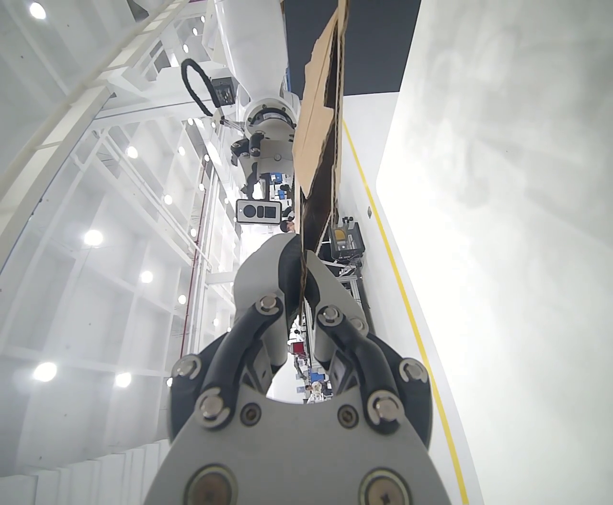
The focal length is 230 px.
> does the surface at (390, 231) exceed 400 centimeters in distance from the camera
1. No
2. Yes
1
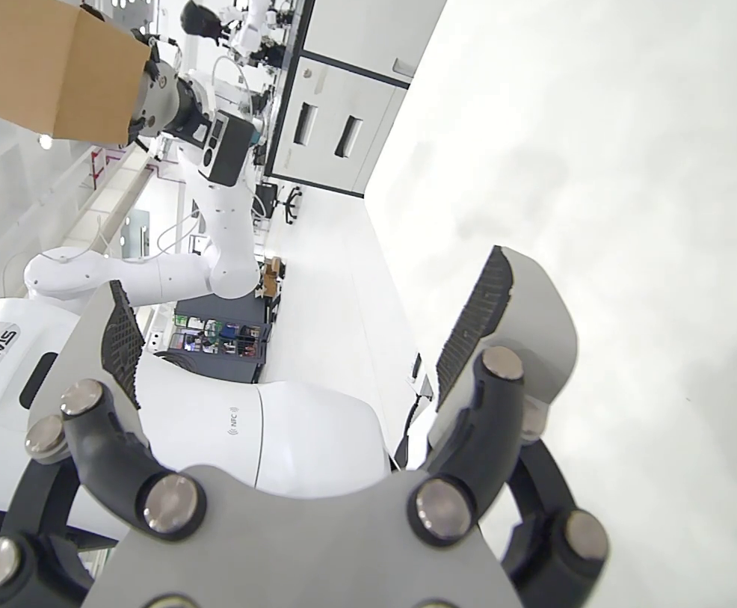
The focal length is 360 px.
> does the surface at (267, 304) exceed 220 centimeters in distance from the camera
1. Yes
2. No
1
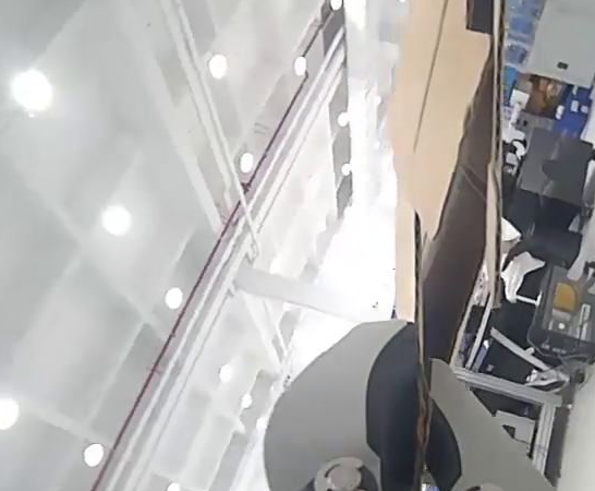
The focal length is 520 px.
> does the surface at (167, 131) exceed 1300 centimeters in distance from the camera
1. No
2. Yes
1
